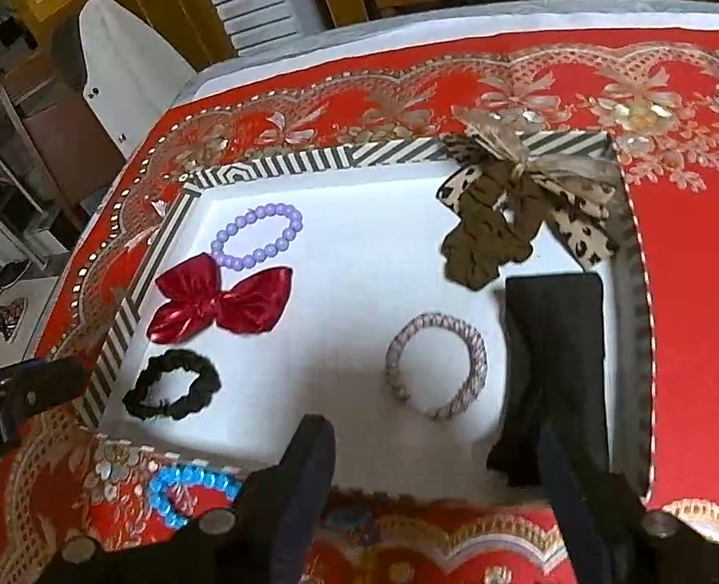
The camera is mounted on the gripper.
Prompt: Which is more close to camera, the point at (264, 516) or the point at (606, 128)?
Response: point at (264, 516)

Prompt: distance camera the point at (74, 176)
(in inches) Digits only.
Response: 41.0

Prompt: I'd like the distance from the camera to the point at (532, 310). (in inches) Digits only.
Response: 9.0

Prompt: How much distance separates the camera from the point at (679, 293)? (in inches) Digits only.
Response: 9.2

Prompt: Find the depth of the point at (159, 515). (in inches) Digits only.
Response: 10.4

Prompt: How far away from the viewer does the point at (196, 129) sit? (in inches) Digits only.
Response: 20.8

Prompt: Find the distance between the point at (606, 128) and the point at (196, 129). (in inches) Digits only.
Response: 17.1

